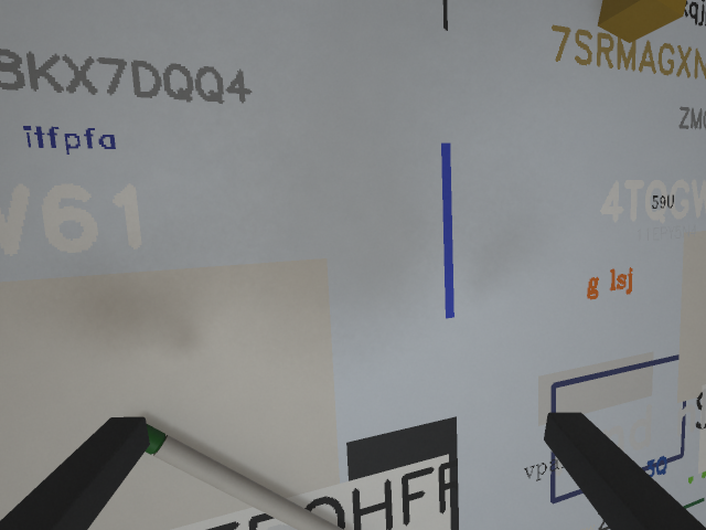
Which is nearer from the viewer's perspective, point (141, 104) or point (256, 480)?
point (141, 104)

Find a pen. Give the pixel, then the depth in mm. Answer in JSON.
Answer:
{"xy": [233, 483], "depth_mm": 131}

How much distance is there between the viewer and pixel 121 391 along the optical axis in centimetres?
12.4

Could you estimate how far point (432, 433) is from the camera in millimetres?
164

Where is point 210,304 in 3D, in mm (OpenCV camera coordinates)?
(-54, 15, 130)

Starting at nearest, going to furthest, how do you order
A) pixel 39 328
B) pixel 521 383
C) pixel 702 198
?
pixel 39 328, pixel 521 383, pixel 702 198

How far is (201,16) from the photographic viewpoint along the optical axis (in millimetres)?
122

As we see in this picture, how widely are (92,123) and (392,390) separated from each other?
0.152m

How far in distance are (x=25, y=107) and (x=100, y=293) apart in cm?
6.2

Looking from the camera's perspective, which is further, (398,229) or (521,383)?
(521,383)

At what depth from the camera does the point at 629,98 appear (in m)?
0.185

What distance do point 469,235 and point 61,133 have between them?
0.160m

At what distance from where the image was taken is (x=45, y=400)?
0.384 ft

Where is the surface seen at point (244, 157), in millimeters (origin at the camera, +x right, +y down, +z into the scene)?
(-41, -40, 130)

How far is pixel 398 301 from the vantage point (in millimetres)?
154

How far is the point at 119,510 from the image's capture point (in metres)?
0.126

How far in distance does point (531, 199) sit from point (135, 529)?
0.712ft

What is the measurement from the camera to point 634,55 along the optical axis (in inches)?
7.25
